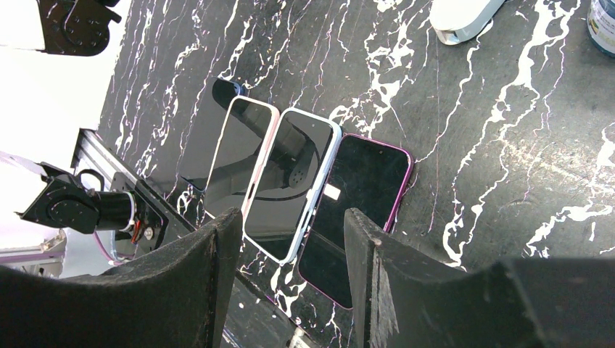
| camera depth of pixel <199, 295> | 9 cm |
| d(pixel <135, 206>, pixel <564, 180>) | 54 cm |
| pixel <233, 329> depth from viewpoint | 37 cm |
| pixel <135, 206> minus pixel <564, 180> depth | 31 cm |
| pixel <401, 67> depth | 27 cm |
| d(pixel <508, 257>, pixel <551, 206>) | 4 cm |
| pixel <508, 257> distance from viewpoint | 21 cm |
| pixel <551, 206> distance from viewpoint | 20 cm |
